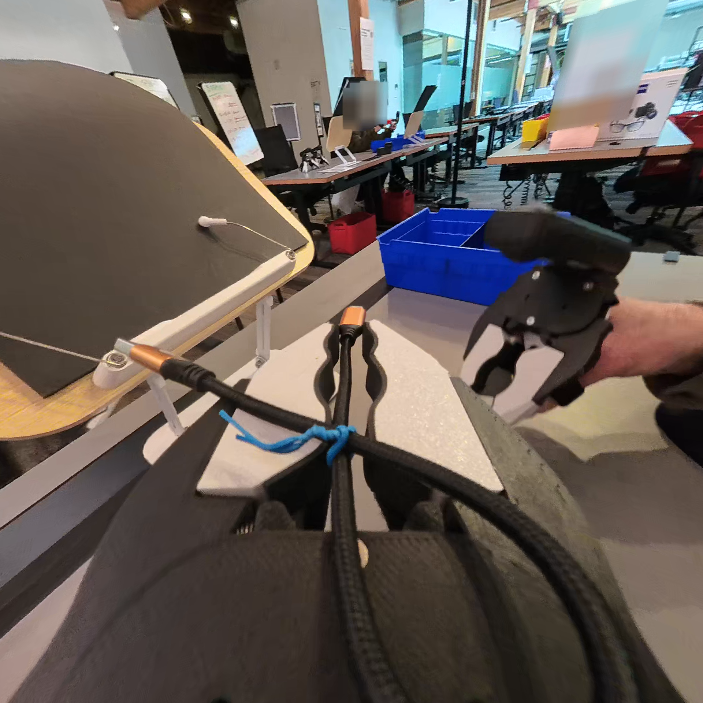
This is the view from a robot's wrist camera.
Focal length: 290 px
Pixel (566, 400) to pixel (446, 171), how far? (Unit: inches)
198.7 inches
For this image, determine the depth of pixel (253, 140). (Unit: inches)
59.1 inches
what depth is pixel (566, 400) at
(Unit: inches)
8.8 inches
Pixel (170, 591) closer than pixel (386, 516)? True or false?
True
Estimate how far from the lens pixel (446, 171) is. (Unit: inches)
170.1 inches
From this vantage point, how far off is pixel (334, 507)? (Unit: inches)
2.4 inches
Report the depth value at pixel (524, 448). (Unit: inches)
2.8 inches
